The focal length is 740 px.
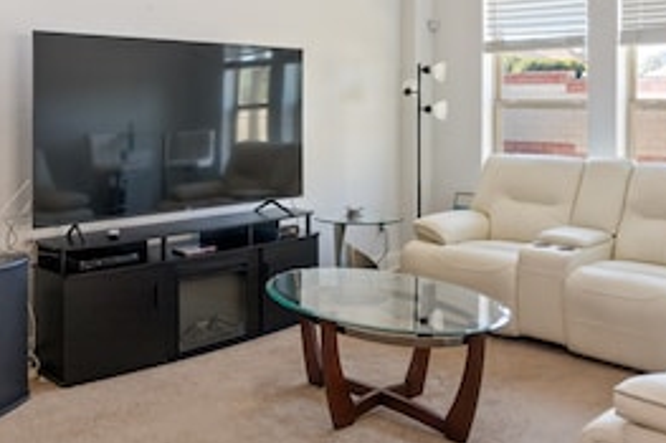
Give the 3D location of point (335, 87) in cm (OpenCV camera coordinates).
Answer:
(4, -100, 534)

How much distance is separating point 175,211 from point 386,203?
200 centimetres

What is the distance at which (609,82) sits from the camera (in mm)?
4693

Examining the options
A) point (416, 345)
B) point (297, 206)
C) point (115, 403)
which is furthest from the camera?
point (297, 206)

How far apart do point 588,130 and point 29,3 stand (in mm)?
3503

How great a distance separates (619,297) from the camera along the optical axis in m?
3.67

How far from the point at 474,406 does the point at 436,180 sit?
121 inches

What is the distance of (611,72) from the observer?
4677 mm

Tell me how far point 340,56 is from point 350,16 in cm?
32

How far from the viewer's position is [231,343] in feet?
14.2

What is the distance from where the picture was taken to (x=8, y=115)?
12.8 feet

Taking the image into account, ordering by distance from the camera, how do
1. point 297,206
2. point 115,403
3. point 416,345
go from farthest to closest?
point 297,206 → point 115,403 → point 416,345

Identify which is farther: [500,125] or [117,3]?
[500,125]

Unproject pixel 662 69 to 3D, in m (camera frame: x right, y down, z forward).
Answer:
(2.16, -0.99, 4.51)

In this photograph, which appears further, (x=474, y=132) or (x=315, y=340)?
(x=474, y=132)

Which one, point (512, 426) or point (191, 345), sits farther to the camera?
point (191, 345)

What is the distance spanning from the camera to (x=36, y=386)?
3.83 metres

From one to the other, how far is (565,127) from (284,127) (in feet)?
6.62

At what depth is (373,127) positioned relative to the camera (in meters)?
5.63

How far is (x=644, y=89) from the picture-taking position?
15.1 ft

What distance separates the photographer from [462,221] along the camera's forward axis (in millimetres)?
4749

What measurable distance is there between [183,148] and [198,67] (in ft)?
1.52

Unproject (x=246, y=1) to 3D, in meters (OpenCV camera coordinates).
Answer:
(-0.55, -1.45, 4.73)
